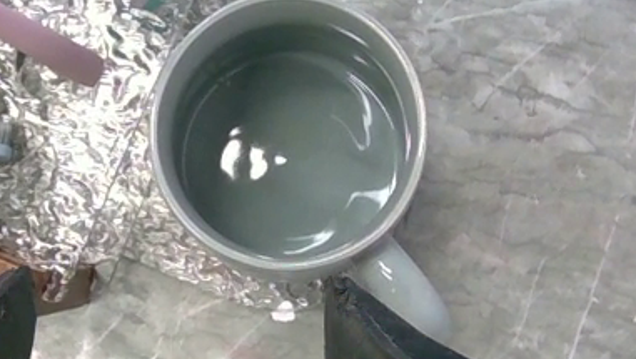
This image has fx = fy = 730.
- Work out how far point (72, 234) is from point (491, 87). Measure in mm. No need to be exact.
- 189 millimeters
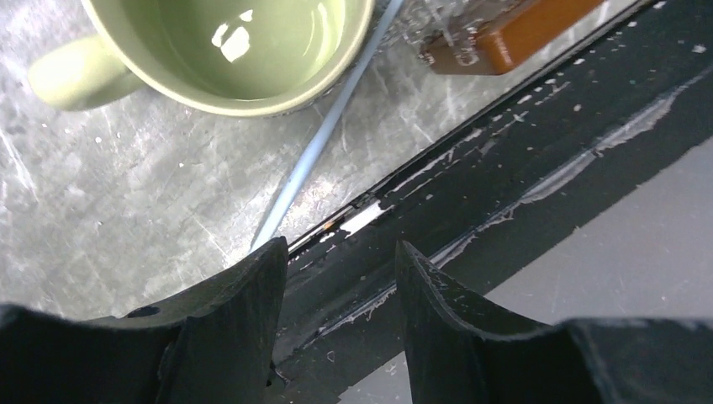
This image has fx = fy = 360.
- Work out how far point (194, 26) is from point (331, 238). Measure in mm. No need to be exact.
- 146 millimeters
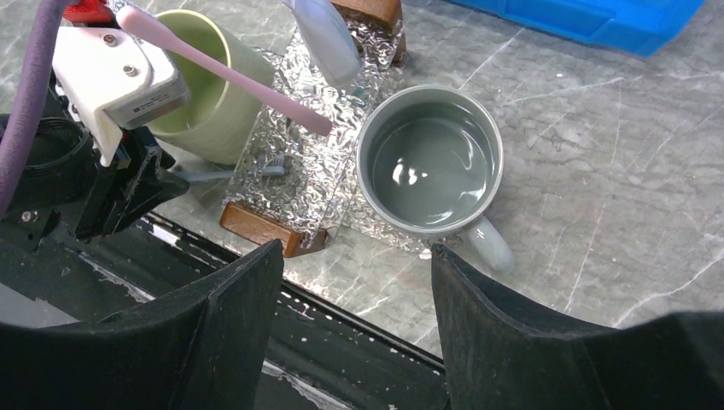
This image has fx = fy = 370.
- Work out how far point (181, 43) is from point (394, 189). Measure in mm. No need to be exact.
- 187 millimeters
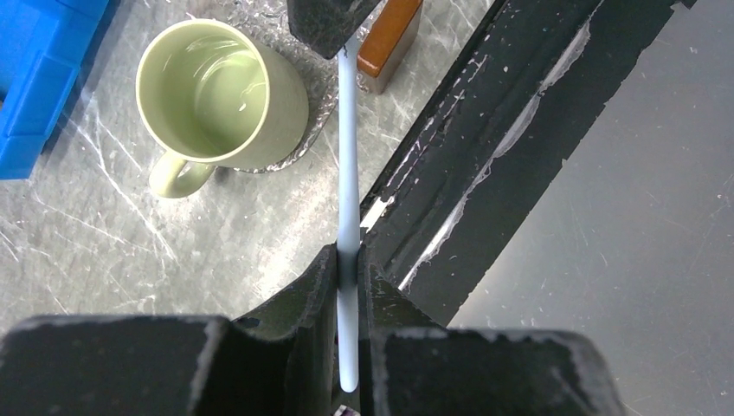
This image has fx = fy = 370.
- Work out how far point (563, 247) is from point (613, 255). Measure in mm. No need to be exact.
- 43 millimeters
